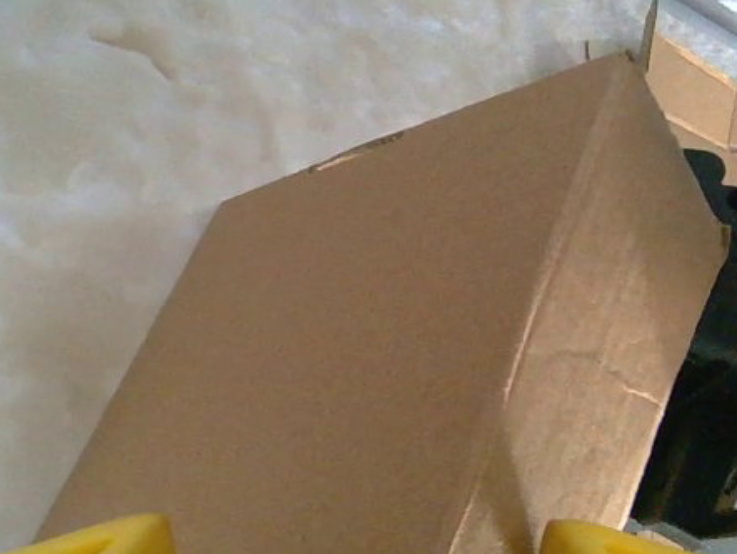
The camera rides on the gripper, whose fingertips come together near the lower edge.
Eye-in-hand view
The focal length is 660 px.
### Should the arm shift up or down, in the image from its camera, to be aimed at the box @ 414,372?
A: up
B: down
A

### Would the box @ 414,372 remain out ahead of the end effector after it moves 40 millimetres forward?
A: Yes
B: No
B

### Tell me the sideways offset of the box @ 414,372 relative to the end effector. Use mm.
Right by 9 millimetres.

